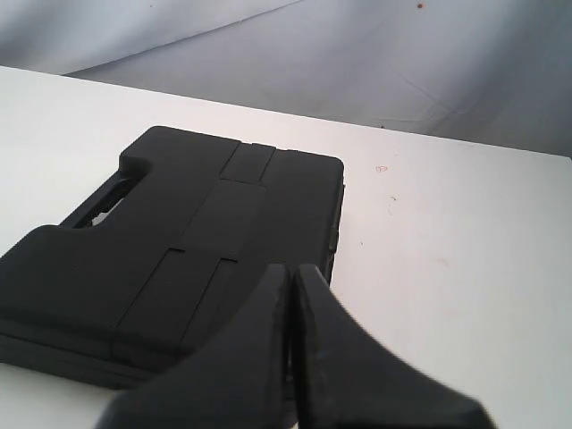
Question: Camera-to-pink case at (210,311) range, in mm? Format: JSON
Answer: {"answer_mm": null}

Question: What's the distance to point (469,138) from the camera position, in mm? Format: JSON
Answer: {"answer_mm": 970}

